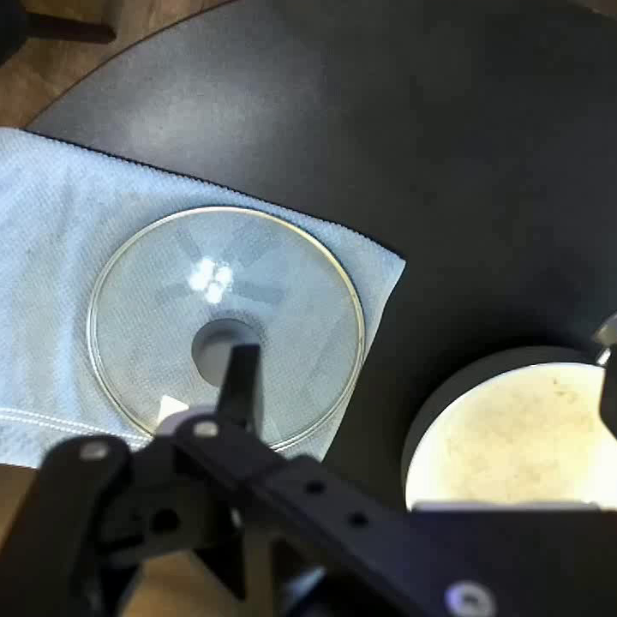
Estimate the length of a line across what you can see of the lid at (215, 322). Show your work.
True span ≈ 26.5 cm
Endpoints: (89, 308), (364, 339)
Span in the image = sqrt((364 - 89)^2 + (339 - 308)^2) = 277 px
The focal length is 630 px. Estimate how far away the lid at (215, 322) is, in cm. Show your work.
Depth = focal length * true span / span in the image = 630 * 26.5 / 277 = 60.3 cm
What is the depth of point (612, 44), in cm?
53.5
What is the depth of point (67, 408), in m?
0.636
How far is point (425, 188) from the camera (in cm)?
57.3
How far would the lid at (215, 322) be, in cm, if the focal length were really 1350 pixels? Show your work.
Depth = focal length * true span / span in the image = 1350 * 26.5 / 277 = 129.2 cm
